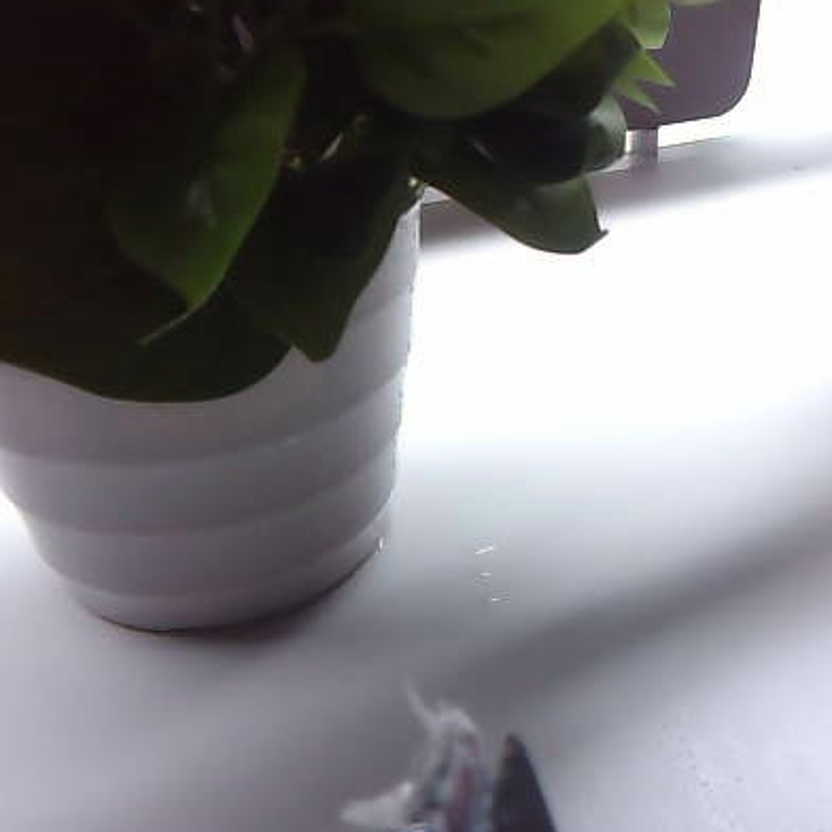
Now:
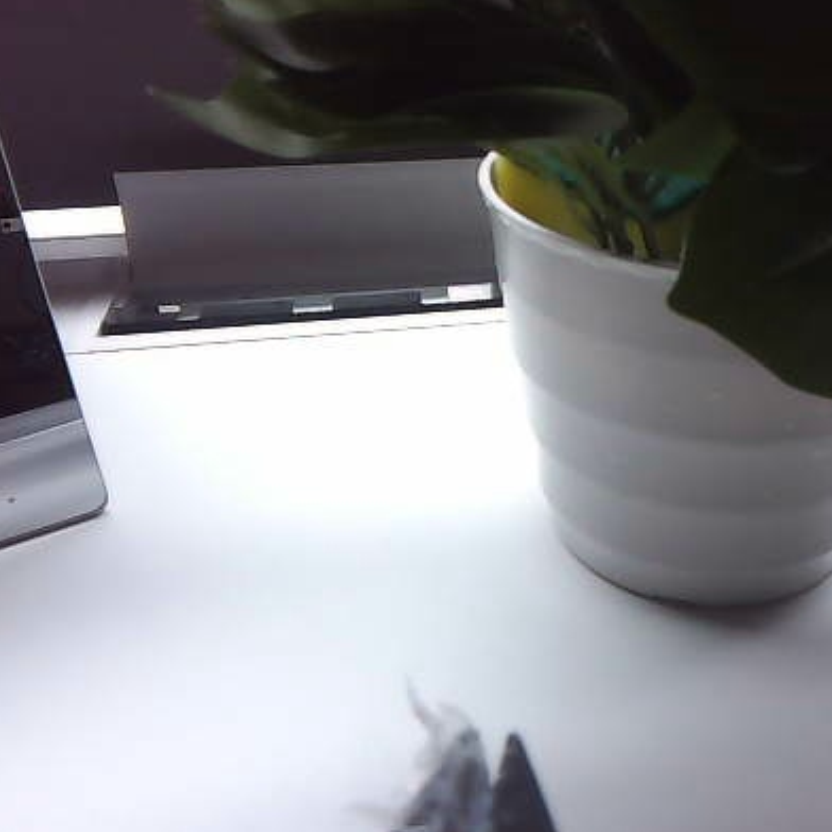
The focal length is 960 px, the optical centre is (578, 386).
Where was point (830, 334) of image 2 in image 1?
[160, 339]
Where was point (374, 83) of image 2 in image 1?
out of view
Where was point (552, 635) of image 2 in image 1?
[59, 700]
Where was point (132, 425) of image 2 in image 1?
out of view
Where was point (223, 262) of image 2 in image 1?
out of view
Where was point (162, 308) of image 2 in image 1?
out of view
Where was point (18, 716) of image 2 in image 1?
out of view
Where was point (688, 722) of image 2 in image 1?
[207, 750]
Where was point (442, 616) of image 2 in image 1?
out of view
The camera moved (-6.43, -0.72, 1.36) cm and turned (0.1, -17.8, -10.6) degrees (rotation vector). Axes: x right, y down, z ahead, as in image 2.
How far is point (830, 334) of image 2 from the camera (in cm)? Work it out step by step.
In image 1: (160, 339)
Lens distortion: small
Without the rotation = (160, 339) rotated by (-0.1, 17.8, 10.6) degrees = (494, 300)
Shift in x = 494 - 830 = -336 px
Pixels from centre = 494 - 578 = -84 px
Depth = (focal length × move right - pixels from centre × move ahead) / shift = (960 × (-6.43) - (-84) × 1.36) / (-336) = (-6172.8 - (-114.24)) / (-336) = -6058.56 / (-336) = 18.0 cm
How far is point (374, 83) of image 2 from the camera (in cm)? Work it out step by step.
In image 1: out of view, so can't triangulate
Depth ≈ 16.9 cm
